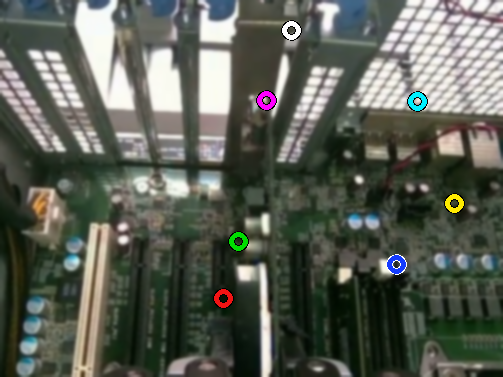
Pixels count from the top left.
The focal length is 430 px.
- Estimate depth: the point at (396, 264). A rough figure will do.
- 217 mm
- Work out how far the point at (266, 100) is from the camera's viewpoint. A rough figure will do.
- 180 mm
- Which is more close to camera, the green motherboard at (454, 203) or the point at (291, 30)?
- the point at (291, 30)
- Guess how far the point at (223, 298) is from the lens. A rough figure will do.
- 218 mm
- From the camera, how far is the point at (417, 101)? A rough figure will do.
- 217 mm
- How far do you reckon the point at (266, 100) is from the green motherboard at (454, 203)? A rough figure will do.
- 139 mm
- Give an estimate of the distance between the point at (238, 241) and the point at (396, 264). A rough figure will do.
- 81 mm
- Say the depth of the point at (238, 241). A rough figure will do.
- 229 mm
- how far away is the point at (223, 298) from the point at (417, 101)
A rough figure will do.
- 138 mm
